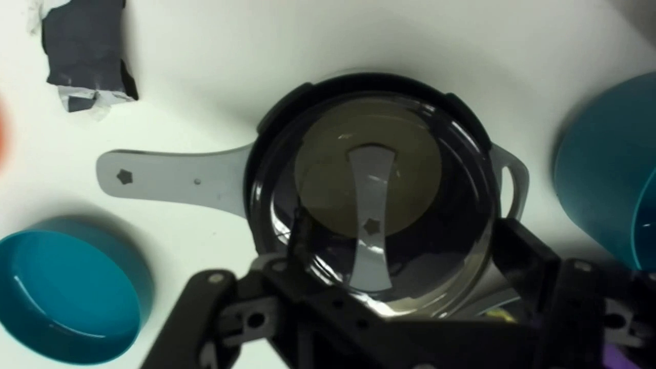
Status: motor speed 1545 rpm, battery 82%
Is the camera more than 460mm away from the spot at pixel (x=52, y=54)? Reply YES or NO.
NO.
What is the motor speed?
The motor speed is 1545 rpm.
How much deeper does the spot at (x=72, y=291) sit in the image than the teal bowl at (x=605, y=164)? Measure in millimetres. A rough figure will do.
98
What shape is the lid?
The lid is round.
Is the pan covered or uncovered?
Covered by a lid
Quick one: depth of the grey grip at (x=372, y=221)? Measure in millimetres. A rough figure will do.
163
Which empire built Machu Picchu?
The Inca Empire built Machu Picchu.
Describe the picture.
A toy-like black pan with grey handles and a clear lid sits on a white surface, with teal containers and a dark wrapped piece around it and a black gripper at the bottom.
